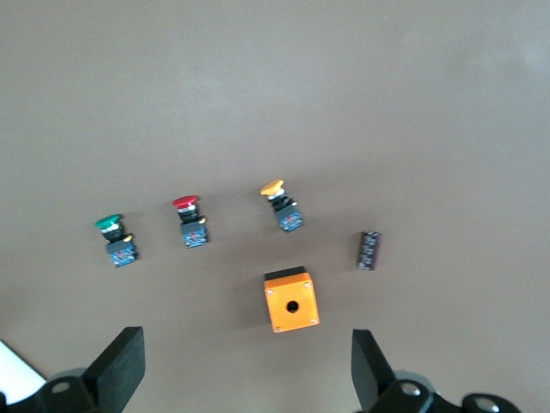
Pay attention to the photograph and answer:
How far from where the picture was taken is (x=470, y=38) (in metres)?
0.555

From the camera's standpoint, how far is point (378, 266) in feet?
2.037

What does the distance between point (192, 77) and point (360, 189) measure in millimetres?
319

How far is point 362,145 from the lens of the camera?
57.6cm

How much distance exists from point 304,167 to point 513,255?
42.0cm

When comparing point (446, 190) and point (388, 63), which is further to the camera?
point (446, 190)

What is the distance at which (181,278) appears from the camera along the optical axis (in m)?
0.599

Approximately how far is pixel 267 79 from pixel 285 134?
87mm

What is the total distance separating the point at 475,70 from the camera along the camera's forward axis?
0.565 meters

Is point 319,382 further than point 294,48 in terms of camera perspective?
Yes

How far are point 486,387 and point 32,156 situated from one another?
0.916m

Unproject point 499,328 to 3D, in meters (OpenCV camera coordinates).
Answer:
(0.426, 0.231, 0.664)

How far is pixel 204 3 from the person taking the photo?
517 millimetres

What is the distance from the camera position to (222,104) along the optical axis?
1.796 ft

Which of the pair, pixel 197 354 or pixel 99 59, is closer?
pixel 99 59

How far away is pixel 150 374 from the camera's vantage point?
0.631 metres

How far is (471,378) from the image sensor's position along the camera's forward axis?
0.682 metres

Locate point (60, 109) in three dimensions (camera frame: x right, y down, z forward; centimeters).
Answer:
(-32.4, -14.7, 53.2)

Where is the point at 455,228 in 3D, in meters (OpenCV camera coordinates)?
(0.316, 0.039, 0.617)

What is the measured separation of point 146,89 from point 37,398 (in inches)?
19.98

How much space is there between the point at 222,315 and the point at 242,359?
0.095m
